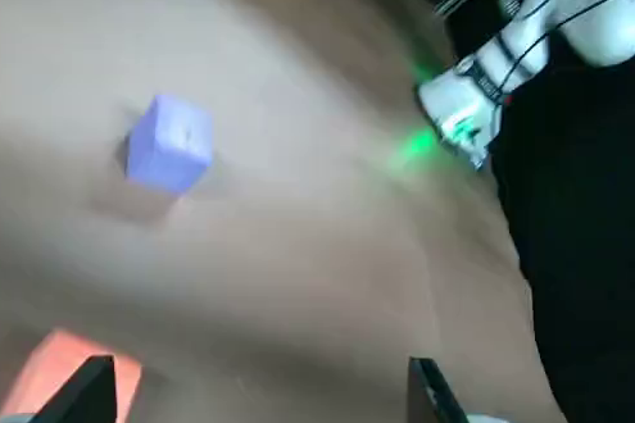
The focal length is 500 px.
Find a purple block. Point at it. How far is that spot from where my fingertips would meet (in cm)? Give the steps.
Where the fingertips would meet: at (264, 365), depth: about 15.6 cm
Purple block: at (171, 144), depth: about 44.8 cm
Ahead = object depth - fingertip depth = 44.8 - 15.6 = 29.2 cm
Right of the fingertips: about -9.9 cm
Down from the fingertips: about -10.5 cm
Straight-line distance = sqrt(ahead^2 + right^2 + down^2) = sqrt(29.2^2 + (-9.9)^2 + (-10.5)^2) = 32.6 cm
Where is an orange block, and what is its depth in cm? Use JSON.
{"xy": [55, 362], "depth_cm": 29.9}
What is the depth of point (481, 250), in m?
0.91
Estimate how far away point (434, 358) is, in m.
0.65
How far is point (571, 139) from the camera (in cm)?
98.5
